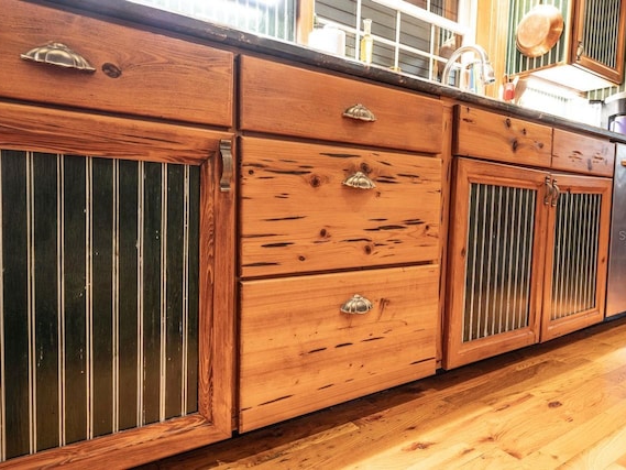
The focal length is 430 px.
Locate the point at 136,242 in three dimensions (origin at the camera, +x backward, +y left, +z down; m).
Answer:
(-0.77, 0.31, 0.01)

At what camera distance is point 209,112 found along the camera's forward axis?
31.7 inches

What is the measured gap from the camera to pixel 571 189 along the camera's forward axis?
5.15ft

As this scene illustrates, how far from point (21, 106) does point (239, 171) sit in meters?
0.36

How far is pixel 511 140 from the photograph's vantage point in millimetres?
1331

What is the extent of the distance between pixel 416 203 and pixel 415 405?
1.83 feet

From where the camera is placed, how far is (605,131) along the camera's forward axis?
1685 millimetres

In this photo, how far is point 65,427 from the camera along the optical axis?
0.73 metres

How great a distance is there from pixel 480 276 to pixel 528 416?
15.6 inches

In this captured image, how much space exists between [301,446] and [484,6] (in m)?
2.28

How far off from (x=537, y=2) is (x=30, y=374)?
2681 mm

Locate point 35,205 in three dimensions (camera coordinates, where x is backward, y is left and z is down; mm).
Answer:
(-678, 430, -46)

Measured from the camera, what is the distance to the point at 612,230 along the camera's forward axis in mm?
1796

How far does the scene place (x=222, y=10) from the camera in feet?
4.82

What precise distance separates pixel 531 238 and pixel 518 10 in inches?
61.7

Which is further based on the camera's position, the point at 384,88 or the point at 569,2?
the point at 569,2

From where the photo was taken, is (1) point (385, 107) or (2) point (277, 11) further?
(2) point (277, 11)

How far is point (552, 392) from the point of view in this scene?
4.21ft

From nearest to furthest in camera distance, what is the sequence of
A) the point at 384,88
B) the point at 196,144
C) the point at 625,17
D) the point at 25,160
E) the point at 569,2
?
the point at 25,160
the point at 196,144
the point at 384,88
the point at 569,2
the point at 625,17

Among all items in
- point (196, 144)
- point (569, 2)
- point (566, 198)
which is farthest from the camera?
point (569, 2)

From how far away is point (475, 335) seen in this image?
132cm

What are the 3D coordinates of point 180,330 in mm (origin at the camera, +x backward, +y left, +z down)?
(-823, 249, 181)

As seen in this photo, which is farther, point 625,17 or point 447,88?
point 625,17
